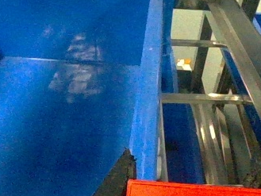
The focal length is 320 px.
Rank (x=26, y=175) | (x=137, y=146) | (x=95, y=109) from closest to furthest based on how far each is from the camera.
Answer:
(x=137, y=146)
(x=26, y=175)
(x=95, y=109)

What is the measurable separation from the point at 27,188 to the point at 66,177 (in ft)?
0.154

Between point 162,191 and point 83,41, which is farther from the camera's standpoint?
point 83,41

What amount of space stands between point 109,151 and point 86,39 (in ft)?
0.761

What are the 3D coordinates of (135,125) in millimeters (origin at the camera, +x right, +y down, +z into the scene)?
(4, 20, 231)

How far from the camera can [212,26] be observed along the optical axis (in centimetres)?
90.1

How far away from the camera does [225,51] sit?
79.2 cm

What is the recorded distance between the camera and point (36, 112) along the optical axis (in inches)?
19.63

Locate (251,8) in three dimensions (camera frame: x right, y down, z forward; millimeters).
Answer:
(372, -277, 939)

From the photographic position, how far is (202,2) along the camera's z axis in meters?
0.978

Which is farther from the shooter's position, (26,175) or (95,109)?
(95,109)

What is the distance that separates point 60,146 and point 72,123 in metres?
0.046

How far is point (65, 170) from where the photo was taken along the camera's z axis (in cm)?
41.7

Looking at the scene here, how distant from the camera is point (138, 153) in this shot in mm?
208

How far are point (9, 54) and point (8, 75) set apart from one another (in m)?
0.064

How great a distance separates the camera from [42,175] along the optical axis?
1.349 feet

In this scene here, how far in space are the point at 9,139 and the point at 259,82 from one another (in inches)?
17.81

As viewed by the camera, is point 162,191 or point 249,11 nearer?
point 162,191

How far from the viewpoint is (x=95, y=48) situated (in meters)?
0.586

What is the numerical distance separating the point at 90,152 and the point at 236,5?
1.896 feet

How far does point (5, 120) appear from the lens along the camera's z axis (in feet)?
1.593

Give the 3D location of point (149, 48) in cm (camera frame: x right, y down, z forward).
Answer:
(2.0, -5.0, 31.5)

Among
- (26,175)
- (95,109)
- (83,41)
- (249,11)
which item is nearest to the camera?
(26,175)
